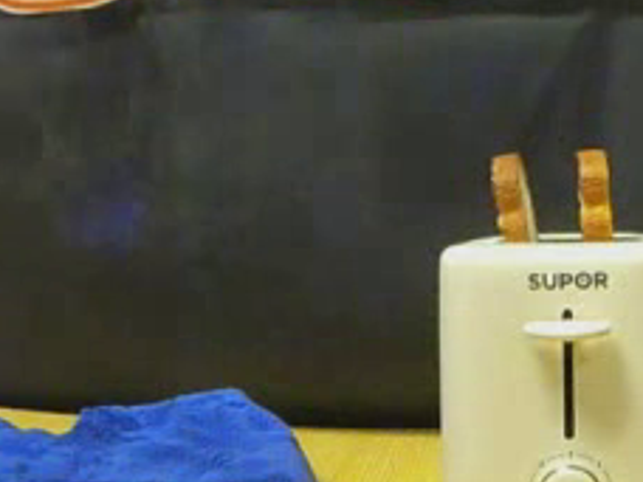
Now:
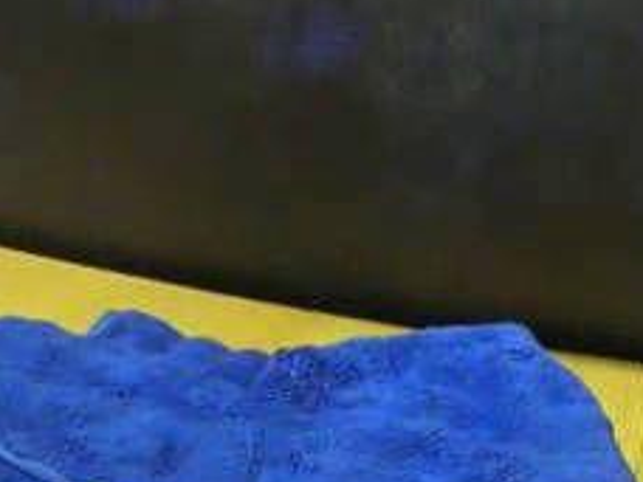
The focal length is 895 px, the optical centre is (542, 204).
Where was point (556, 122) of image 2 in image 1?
[256, 258]
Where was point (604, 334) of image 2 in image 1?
[318, 406]
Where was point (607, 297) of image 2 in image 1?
[315, 381]
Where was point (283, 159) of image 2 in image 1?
[75, 300]
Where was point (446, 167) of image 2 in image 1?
[187, 296]
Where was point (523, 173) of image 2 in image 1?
[239, 295]
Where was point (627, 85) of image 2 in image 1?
[298, 228]
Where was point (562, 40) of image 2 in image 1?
[251, 201]
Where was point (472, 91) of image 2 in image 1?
[197, 242]
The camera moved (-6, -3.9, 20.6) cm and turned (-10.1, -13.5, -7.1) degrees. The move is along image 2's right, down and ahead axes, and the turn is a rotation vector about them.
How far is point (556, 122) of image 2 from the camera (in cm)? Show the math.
In image 1: (256, 258)
Lens distortion: too large to triangulate
Estimated depth ~ 44.7 cm
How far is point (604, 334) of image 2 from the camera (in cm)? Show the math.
In image 1: (318, 406)
Lens distortion: too large to triangulate
Estimated depth ~ 49.1 cm
